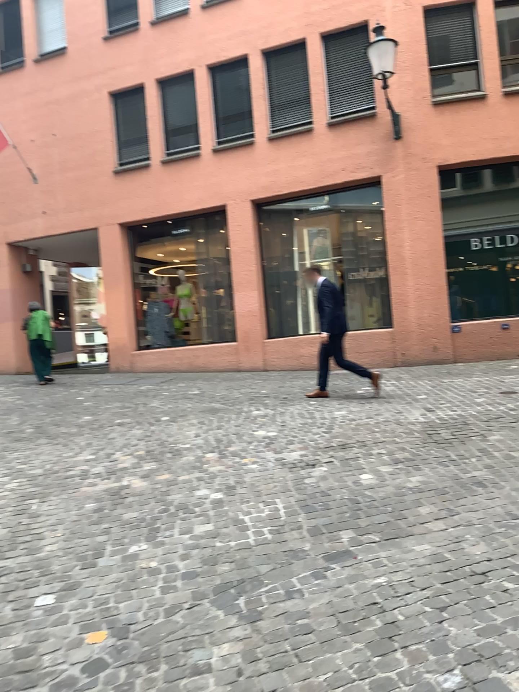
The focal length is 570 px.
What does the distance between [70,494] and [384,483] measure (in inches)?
88.8

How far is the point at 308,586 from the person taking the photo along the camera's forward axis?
2.68 meters

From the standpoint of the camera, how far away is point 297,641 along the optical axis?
2248 millimetres

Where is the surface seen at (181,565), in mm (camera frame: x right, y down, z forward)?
(-409, 1200, 3037)

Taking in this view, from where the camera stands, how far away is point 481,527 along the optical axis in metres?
3.06

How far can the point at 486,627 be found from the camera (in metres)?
2.13

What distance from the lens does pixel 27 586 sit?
2.94 metres

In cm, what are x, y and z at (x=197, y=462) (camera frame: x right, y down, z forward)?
(-51, 103, 477)

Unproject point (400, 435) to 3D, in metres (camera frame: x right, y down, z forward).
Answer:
(1.23, 0.84, 4.98)

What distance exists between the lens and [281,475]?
4277mm

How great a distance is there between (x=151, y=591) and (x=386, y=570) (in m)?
1.14

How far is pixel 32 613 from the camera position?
268 cm

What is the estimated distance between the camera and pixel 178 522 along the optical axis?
3.58 metres

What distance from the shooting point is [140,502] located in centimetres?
394

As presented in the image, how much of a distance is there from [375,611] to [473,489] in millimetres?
1549
